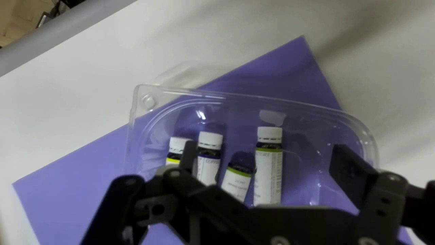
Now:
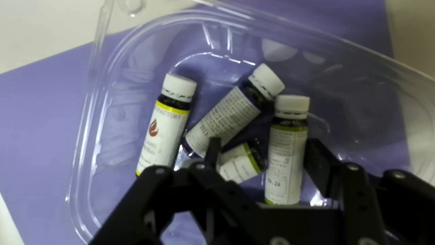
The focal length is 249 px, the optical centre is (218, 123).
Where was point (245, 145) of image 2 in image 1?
moved
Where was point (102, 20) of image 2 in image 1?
[130, 117]
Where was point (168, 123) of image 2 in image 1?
hidden
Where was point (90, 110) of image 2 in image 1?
hidden
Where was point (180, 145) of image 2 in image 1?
hidden
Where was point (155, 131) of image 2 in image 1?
hidden
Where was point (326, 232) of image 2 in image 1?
on the gripper
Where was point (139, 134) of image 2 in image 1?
hidden
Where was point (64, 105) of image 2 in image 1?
[107, 179]
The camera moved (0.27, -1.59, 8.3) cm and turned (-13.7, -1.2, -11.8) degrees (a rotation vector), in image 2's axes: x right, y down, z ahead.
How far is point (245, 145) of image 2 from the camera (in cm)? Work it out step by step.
Match in image 1: it moved, so can't triangulate
Depth ≈ 16.8 cm
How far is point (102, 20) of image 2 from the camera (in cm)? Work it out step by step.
Match in image 1: (130, 117)
Lens distortion: small
Corrected for the turn = (130, 117) rotated by (13.7, 1.2, 11.8) degrees = (142, 38)
Disparity in x = 142 - 102 = 40 px
Pixels from centre = 142 - 218 = -76 px
Depth = (focal length * move right - pixels from centre * move ahead) / disparity = (249 * 0.27 - (-76) * 8.3) / 40 = (67.23 - (-630.8)) / 40 = 698.03 / 40 = 17.5 cm
